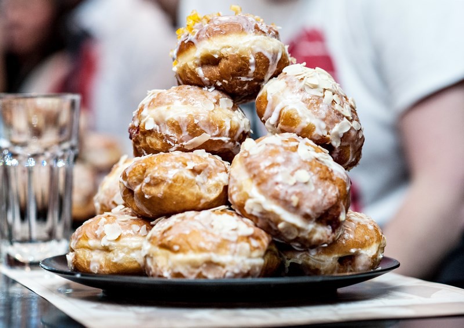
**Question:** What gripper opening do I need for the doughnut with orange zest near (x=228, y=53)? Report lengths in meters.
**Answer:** About 0.090 m.

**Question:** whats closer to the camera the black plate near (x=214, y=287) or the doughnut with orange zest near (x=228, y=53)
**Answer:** The black plate.

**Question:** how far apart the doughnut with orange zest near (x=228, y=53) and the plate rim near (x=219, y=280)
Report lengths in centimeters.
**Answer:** About 19.4 cm.

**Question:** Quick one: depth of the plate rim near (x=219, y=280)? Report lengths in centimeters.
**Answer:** About 62.6 cm.

